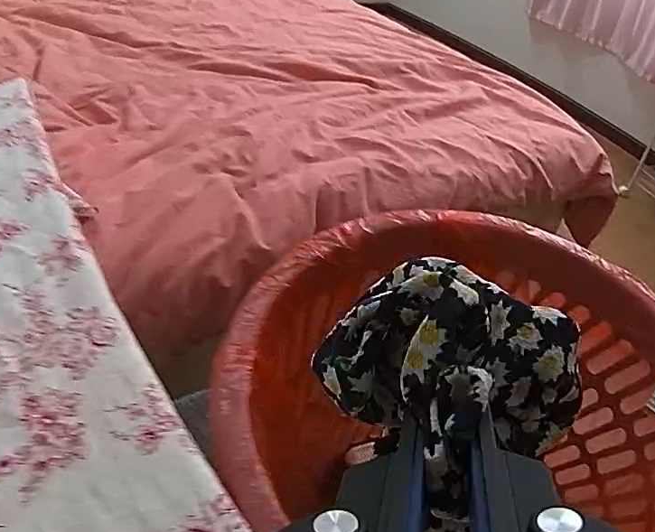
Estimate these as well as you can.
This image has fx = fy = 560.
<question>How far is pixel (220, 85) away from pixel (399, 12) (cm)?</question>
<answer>242.4 cm</answer>
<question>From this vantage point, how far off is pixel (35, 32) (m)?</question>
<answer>1.242 m</answer>
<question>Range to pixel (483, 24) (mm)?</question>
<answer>2674 mm</answer>
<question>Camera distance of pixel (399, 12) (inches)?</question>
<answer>121.4 in</answer>
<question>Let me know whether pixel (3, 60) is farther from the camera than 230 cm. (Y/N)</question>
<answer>N</answer>
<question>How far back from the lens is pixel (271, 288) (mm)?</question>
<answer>286 mm</answer>
